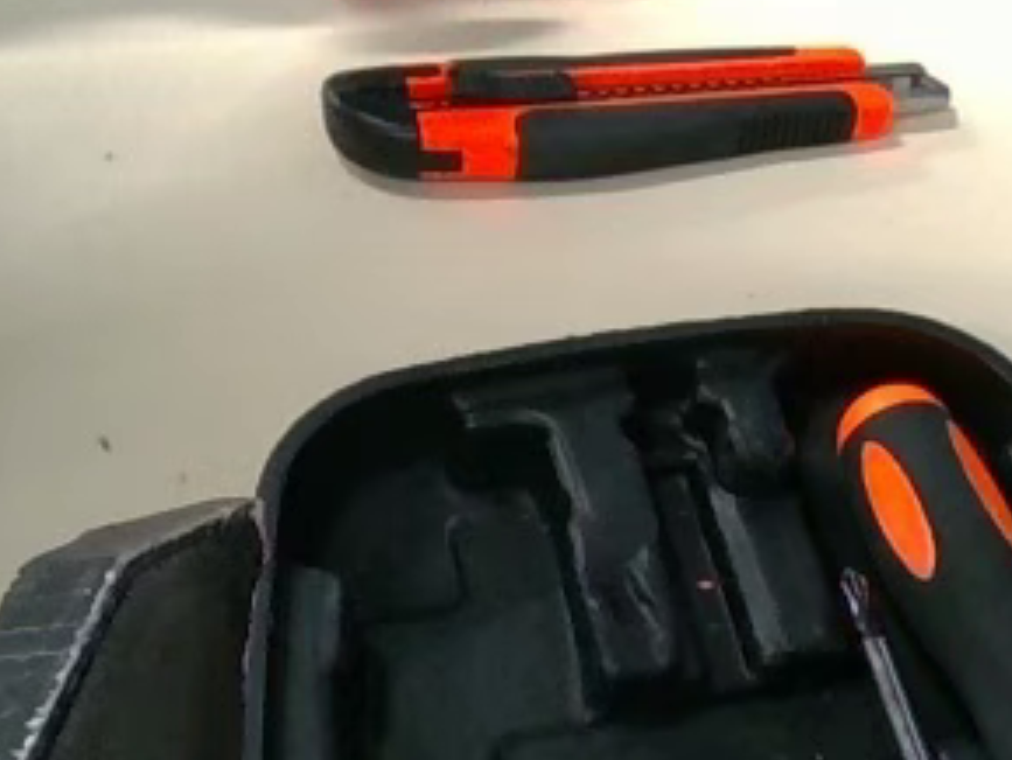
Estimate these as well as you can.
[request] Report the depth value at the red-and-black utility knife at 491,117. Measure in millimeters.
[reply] 318
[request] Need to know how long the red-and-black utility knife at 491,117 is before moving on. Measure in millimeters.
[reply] 151
